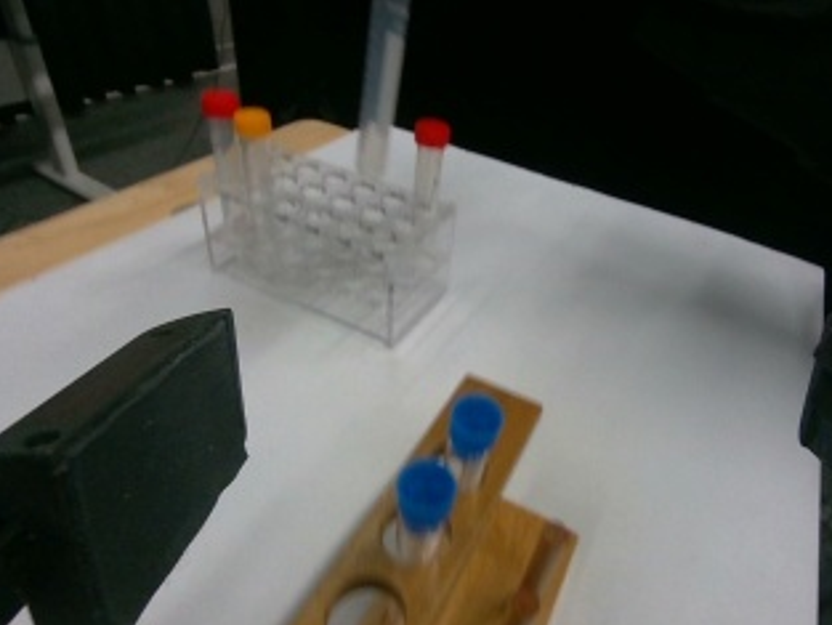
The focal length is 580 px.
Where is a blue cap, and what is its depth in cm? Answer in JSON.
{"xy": [477, 410], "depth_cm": 17.9}
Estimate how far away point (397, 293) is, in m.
0.366
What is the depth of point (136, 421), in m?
0.064
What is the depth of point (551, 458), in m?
0.322
